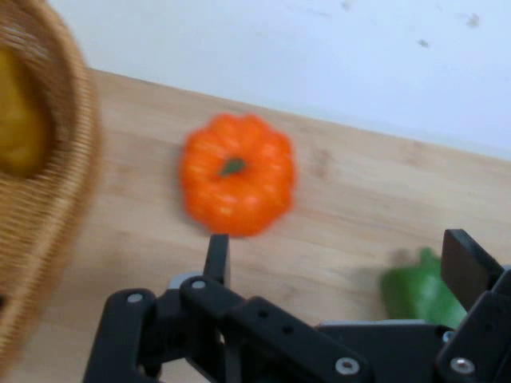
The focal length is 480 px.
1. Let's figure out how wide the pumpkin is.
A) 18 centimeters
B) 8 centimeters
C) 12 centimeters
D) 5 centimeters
B)
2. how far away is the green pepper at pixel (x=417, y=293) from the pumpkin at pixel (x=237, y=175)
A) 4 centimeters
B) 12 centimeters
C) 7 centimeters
B)
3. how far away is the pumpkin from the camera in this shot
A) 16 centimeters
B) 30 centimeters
B)
